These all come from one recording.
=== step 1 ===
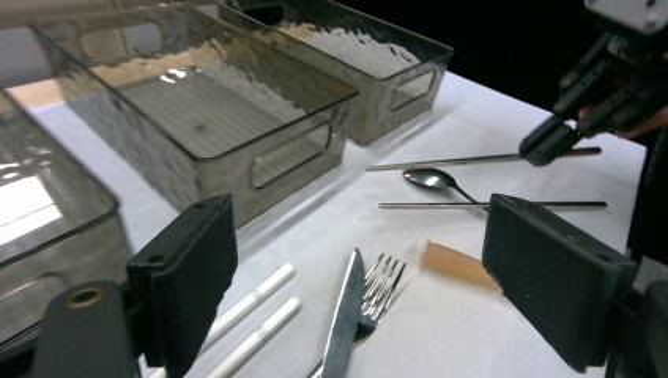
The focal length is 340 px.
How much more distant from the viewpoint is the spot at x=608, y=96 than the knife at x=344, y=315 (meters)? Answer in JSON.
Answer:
{"answer_m": 0.061}
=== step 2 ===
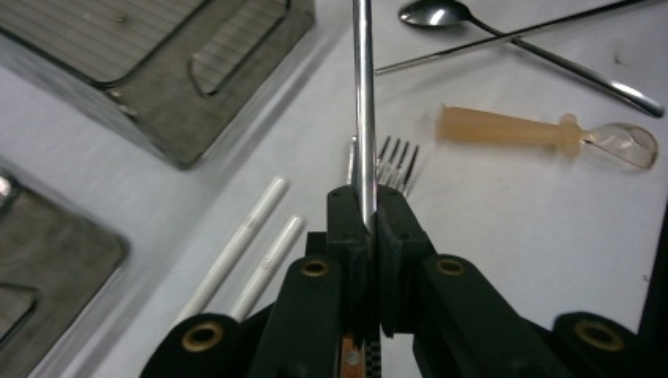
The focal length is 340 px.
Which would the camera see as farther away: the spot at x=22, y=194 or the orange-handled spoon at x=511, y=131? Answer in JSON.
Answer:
{"answer": "orange-handled spoon at x=511, y=131"}
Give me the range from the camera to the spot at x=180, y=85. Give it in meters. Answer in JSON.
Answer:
{"answer_m": 0.165}
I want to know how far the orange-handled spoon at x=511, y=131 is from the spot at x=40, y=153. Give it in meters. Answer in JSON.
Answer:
{"answer_m": 0.288}
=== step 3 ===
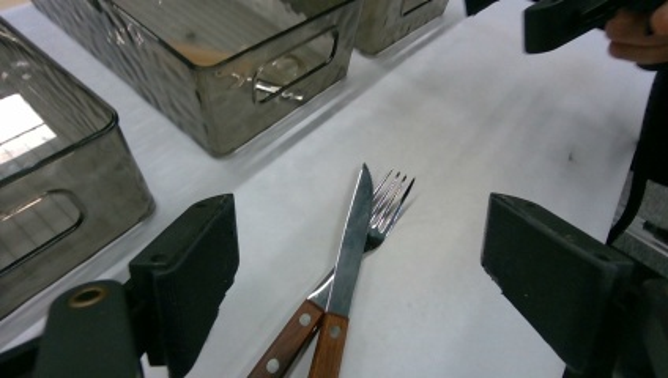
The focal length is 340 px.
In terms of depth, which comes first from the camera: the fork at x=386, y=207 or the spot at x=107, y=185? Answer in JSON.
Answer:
{"answer": "spot at x=107, y=185"}
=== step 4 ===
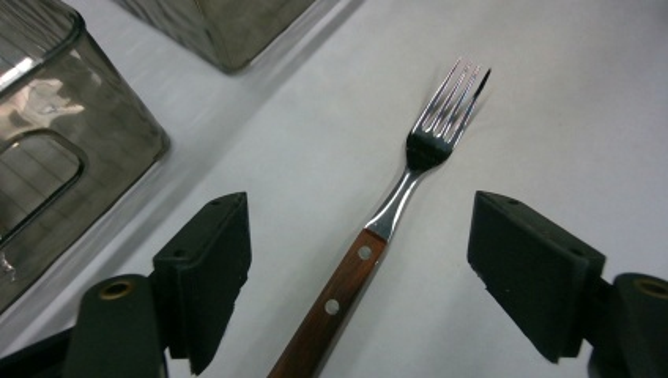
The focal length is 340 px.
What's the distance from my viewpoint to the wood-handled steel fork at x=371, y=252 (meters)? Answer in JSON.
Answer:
{"answer_m": 0.151}
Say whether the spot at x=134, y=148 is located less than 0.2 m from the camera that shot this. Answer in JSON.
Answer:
{"answer": true}
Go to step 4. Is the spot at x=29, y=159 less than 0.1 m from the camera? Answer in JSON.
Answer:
{"answer": false}
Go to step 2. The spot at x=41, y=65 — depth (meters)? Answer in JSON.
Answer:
{"answer_m": 0.166}
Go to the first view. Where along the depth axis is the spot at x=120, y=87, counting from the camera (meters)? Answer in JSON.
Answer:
{"answer_m": 0.378}
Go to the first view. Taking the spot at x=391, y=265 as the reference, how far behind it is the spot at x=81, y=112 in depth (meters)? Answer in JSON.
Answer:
{"answer_m": 0.066}
